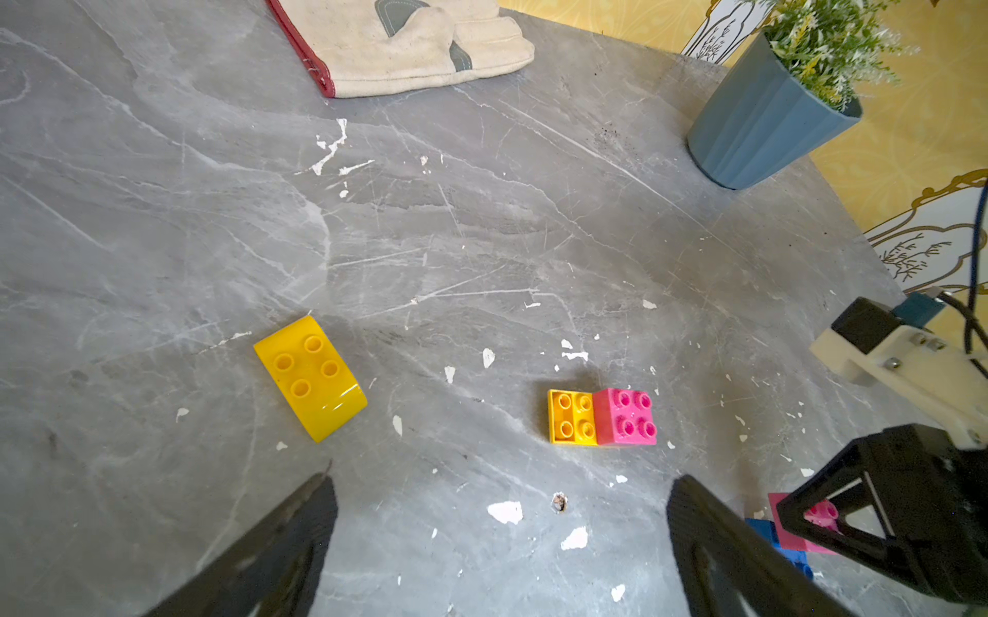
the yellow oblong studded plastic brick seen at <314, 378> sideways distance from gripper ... 9.8 cm to the left
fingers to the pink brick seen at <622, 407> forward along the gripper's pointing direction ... 10.1 cm
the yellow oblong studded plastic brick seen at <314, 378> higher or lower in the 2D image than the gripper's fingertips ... higher
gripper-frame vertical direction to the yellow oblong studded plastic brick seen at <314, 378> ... down
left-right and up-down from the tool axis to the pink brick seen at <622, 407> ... 7.9 cm to the right / 6.7 cm down
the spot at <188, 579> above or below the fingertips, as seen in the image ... below
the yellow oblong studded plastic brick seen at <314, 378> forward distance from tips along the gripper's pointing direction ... 8.5 cm
